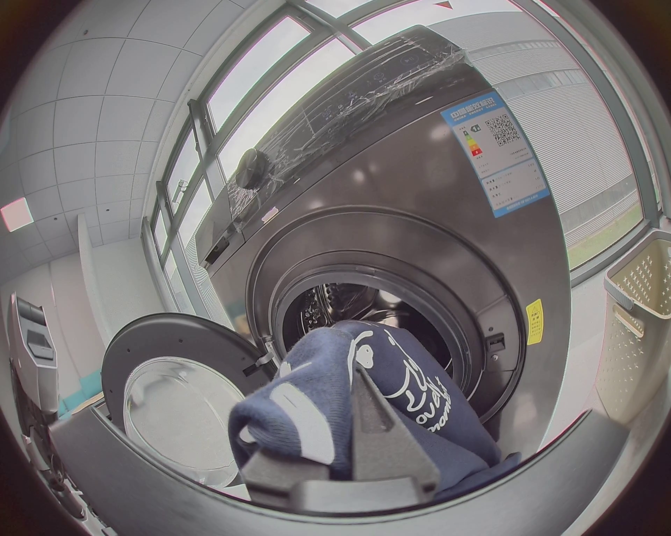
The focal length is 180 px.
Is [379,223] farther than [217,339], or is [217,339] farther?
[217,339]

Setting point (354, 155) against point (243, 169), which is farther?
point (243, 169)

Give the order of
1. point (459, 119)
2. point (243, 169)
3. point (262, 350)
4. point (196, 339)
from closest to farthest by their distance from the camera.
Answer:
point (459, 119), point (243, 169), point (196, 339), point (262, 350)

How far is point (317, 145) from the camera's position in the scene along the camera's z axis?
0.183 m

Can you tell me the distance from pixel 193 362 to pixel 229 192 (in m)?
0.328

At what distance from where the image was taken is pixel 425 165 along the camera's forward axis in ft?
0.485

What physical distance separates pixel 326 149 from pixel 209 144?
2004mm

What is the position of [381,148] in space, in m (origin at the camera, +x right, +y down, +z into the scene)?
(0.045, -0.119, 0.160)

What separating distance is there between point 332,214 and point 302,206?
44 mm

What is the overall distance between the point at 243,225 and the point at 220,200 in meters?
0.088

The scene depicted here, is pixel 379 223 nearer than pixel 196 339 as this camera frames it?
Yes

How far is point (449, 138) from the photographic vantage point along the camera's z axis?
0.129 meters

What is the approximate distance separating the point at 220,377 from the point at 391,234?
15.36 inches

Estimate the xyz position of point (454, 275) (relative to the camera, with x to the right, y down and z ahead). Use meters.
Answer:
(0.122, 0.009, 0.168)

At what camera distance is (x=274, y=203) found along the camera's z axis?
9.29 inches

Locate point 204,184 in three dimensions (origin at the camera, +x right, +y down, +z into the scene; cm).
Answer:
(-133.2, -82.8, 149.4)

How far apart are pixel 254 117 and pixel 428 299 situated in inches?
66.64

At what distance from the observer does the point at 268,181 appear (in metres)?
0.227

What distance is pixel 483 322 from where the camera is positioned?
0.162 meters

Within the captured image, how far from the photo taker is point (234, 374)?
295mm

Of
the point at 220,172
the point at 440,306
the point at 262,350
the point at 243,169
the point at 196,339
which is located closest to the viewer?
the point at 440,306

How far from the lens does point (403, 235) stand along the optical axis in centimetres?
18.1

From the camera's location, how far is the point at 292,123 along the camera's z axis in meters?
0.197
